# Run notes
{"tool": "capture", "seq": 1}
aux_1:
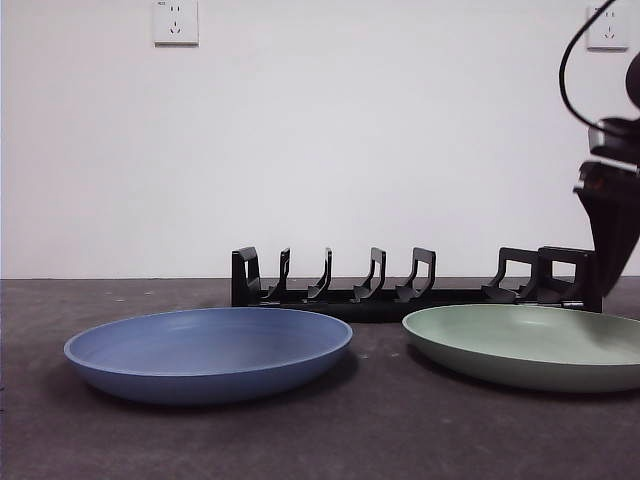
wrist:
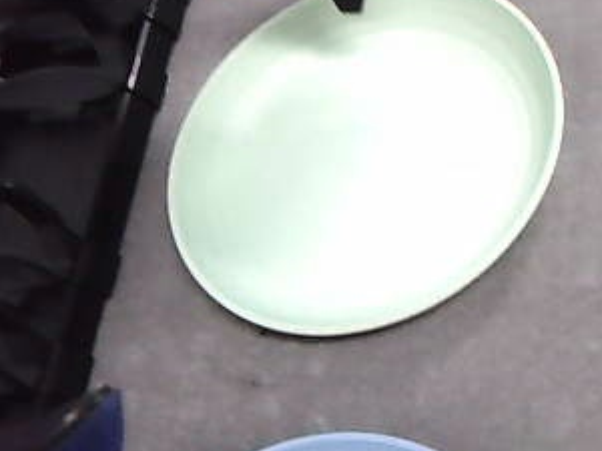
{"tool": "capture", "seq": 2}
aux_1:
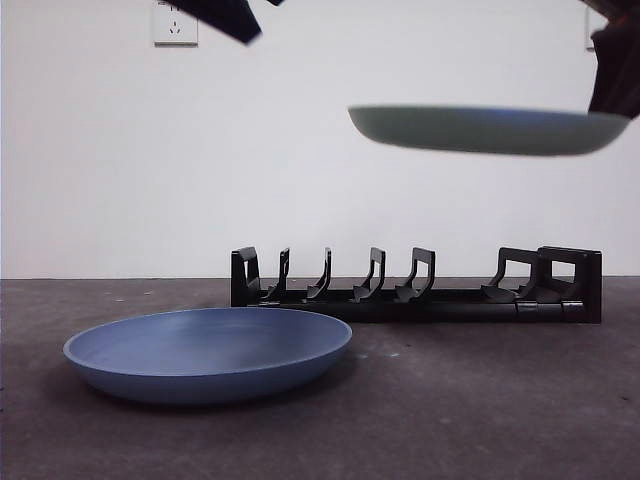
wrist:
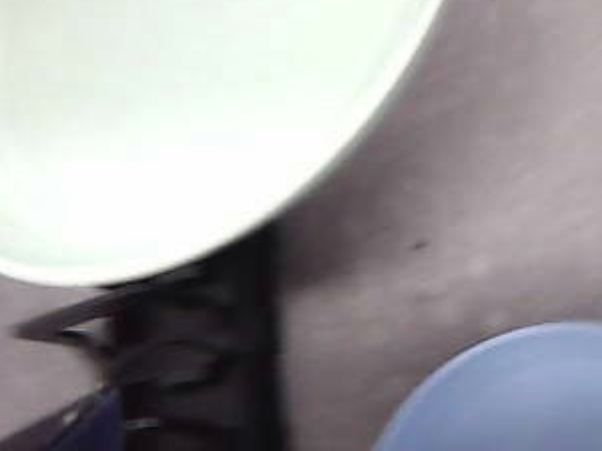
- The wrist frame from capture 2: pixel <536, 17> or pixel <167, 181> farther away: Pixel <536, 17>
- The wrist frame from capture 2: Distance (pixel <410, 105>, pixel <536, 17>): 7.3 centimeters
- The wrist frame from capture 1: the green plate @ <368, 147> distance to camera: 45.5 centimeters
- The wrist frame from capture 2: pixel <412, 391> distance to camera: 40.0 centimeters
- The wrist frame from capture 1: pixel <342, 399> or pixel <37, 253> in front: Pixel <342, 399>
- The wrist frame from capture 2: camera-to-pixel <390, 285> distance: 41.9 centimeters
